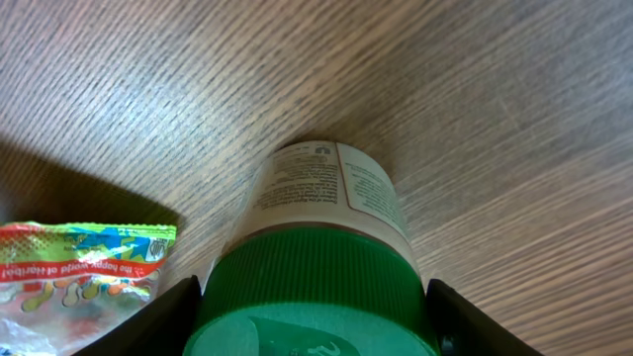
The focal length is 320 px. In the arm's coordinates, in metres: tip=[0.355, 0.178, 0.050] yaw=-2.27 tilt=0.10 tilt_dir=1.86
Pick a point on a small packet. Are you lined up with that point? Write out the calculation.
Small packet: at (80, 268)
Where the gripper would land: (321, 185)
Error right in the picture ≈ -0.116 m
Error up in the picture ≈ -0.039 m
Picture right, in the arm's axes = (cos(yaw), sin(yaw)) = (cos(-2.27), sin(-2.27)) = (-0.644, -0.765)
Picture up, in the arm's axes = (-sin(yaw), cos(yaw)) = (0.765, -0.644)
Move = error right × picture right + error up × picture up = -0.116 × (-0.644, -0.765) + (-0.039) × (0.765, -0.644) = (0.045, 0.114) m
New position = tip + move = (0.355, 0.178) + (0.045, 0.114) = (0.400, 0.292) m
Length of the move = √(0.045² + 0.114²) = 0.123 m
Lined up (within 0.02 m)? 0.123 ≥ 0.02, so no
